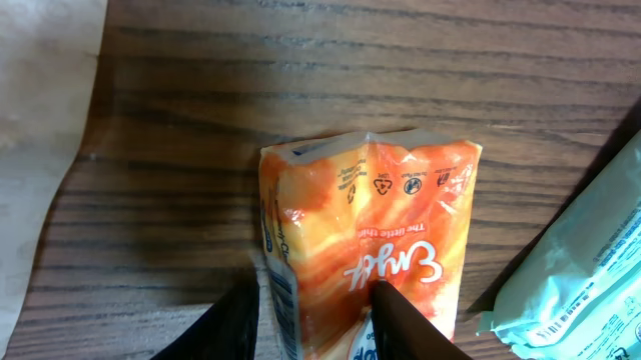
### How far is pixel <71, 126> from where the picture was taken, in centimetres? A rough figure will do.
7 cm

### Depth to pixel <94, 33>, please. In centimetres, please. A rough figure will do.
7 cm

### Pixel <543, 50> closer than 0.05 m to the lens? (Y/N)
N

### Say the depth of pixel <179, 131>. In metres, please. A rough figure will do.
0.08 m

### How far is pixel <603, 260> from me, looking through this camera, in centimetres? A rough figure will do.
11 cm

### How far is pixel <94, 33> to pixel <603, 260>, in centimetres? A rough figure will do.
16 cm

